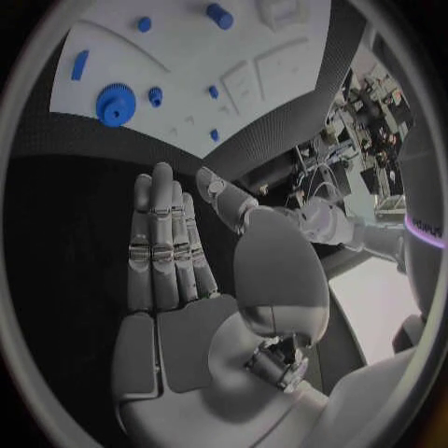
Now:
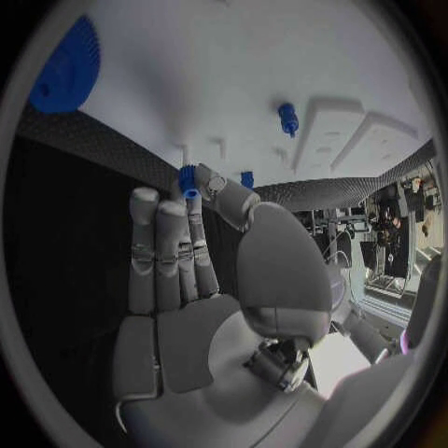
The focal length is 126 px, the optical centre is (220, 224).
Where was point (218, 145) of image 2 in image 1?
[190, 121]
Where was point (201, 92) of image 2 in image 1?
[175, 101]
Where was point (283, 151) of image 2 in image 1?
[225, 108]
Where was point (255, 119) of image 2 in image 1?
[201, 101]
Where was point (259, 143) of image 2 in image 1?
[210, 110]
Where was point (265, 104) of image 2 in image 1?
[202, 92]
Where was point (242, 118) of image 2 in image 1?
[195, 103]
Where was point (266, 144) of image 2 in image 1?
[213, 109]
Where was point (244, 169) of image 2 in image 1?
[210, 129]
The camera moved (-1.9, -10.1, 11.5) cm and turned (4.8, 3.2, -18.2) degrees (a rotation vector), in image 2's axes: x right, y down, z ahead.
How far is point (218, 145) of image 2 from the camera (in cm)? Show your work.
In image 1: (190, 121)
Lens distortion: too large to triangulate
Depth ~ 12.9 cm
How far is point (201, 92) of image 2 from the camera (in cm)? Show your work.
In image 1: (175, 101)
Lens distortion: too large to triangulate
Depth ~ 7.0 cm
